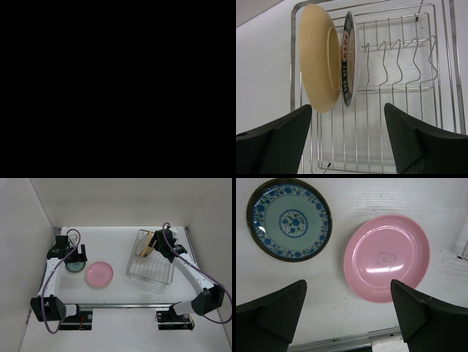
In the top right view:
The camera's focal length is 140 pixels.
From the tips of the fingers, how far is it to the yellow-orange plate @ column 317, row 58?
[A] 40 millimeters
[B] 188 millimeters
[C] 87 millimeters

[C]

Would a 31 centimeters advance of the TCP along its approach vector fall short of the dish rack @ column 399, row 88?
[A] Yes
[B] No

[B]

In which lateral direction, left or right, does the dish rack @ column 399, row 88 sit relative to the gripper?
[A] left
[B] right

[B]

